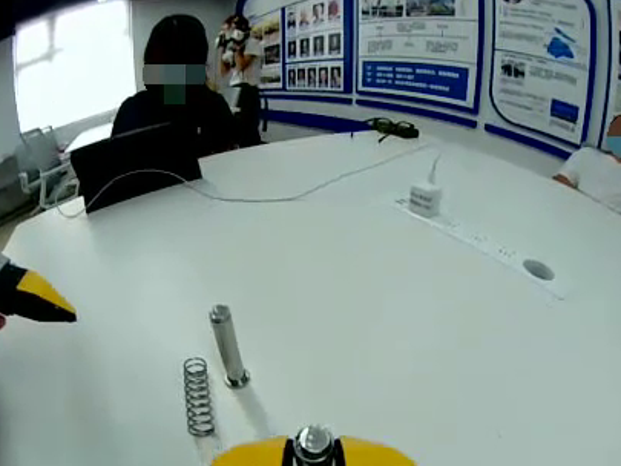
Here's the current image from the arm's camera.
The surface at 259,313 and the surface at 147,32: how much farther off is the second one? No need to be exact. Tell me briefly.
Something like 3.3 meters.
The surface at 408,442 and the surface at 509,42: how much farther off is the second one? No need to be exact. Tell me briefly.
Something like 1.4 meters.
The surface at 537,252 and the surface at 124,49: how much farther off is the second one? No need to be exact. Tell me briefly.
Something like 3.1 meters.
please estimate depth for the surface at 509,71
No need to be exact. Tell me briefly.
Estimated at 1.6 meters.
